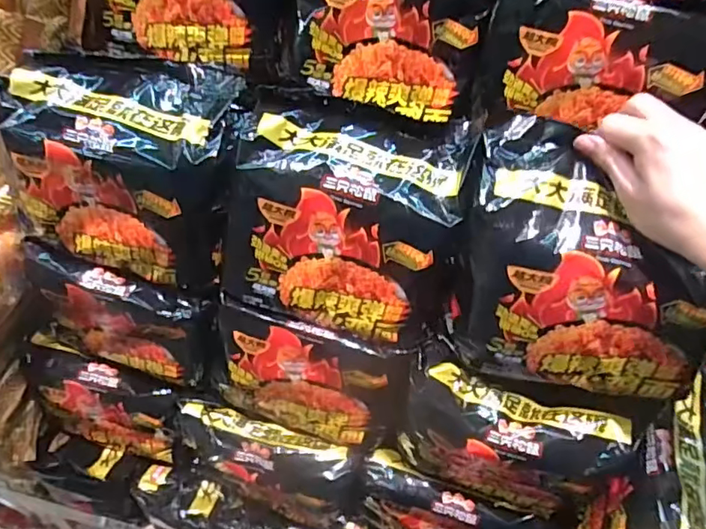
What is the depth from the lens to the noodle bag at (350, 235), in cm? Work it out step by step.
Opposite edges: (227, 220), (462, 220)
Real size across the line of sight ≈ 21.3 cm
Size in the image = 462 − 227 = 235 px
Focal length ≈ 550 px
Depth = focal length × real size ÷ size in the image = 550 × 21.3 ÷ 235 = 49.9 cm
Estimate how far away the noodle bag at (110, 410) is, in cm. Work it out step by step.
Opposite edges: (25, 371), (175, 416)
Real size across the line of sight ≈ 18.4 cm
Size in the image = √((175 − 25)² + (416 − 371)²) = 157 px
Depth = focal length × real size ÷ size in the image = 550 × 18.4 ÷ 157 = 64.5 cm
